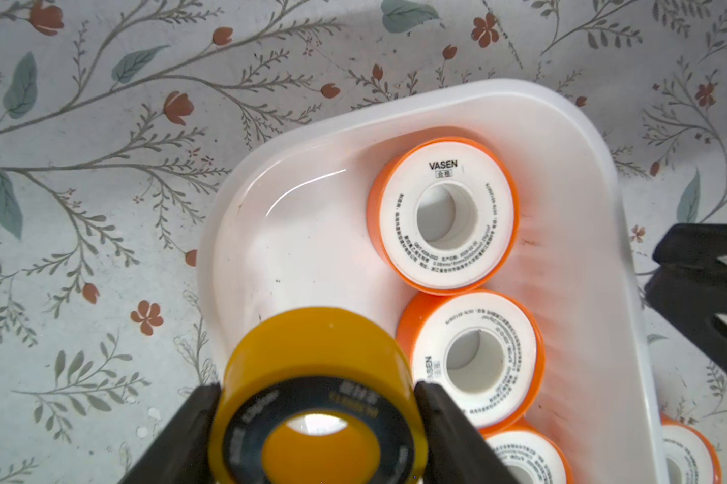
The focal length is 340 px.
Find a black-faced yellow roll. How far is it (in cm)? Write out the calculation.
Location: (317, 361)
Opposite edges: (216, 412), (418, 412)
Apparent size = 418 − 216 = 202 px
True size ≈ 4.4 cm
Depth = focal length × true size ÷ apparent size = 340 × 4.4 ÷ 202 = 7.4 cm
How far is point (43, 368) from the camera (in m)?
0.18
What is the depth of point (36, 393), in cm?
17.9
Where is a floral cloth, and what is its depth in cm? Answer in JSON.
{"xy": [90, 53], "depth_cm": 16.9}
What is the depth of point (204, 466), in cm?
8.1
